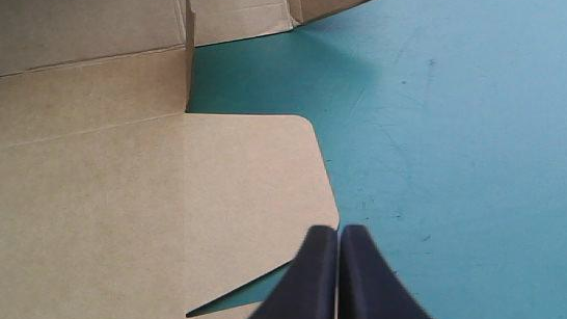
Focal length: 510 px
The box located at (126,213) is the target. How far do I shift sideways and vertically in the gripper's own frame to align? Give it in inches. The gripper should go 5.3 inches to the left and 3.9 inches down.
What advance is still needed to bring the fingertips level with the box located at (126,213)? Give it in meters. About 0.191 meters, forward only.
